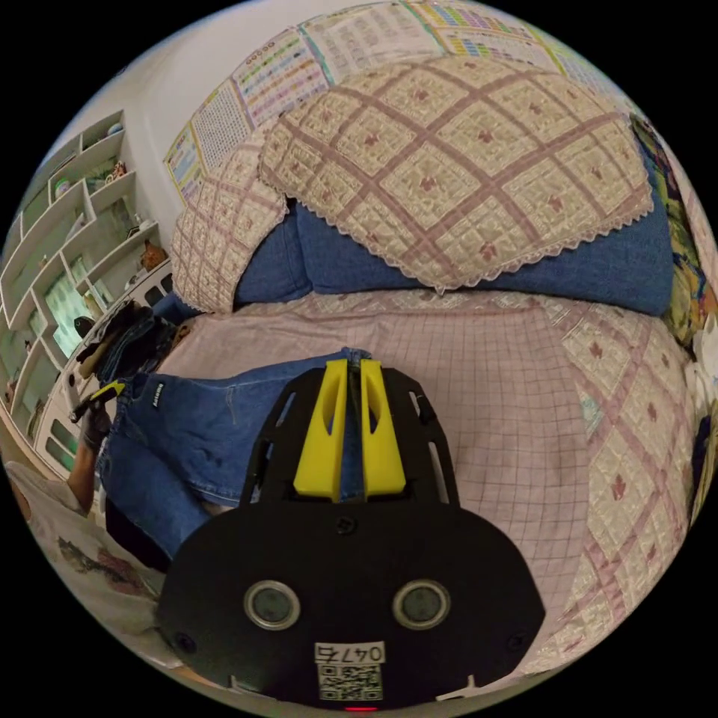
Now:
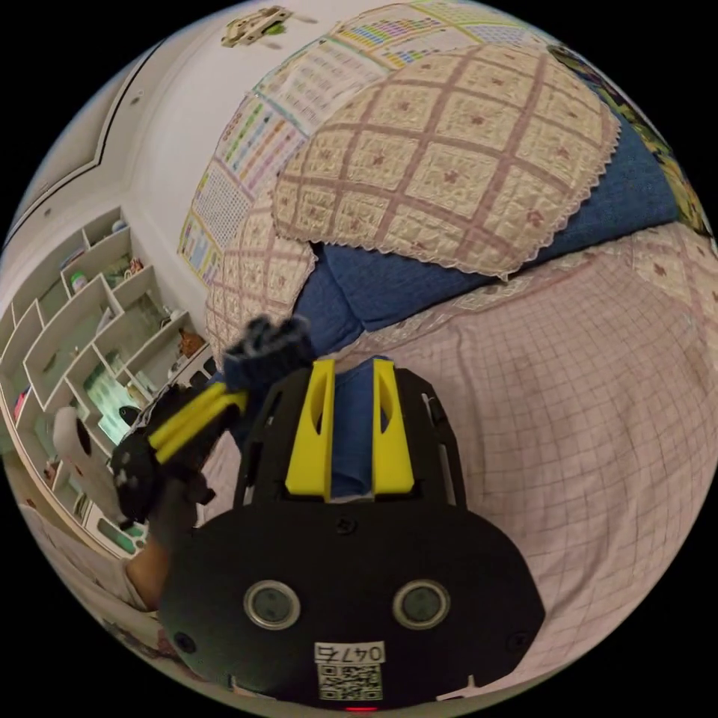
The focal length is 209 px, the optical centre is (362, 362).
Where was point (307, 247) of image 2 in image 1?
[281, 197]
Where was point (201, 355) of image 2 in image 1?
[160, 270]
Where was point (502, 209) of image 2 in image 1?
[460, 232]
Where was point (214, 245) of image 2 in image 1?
[200, 161]
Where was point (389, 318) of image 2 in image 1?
[334, 288]
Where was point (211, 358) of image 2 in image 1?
[169, 275]
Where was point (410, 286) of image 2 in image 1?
[357, 269]
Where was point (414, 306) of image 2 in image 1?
[358, 286]
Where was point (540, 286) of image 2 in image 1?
[465, 311]
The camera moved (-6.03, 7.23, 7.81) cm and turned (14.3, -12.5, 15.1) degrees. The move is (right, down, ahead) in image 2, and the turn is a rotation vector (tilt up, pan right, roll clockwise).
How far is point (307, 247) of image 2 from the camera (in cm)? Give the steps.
In image 1: (281, 197)
Lens distortion: too large to triangulate
Estimated depth ≈ 65.8 cm
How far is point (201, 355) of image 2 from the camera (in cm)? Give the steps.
In image 1: (160, 270)
Lens distortion: too large to triangulate
Estimated depth ≈ 167.0 cm
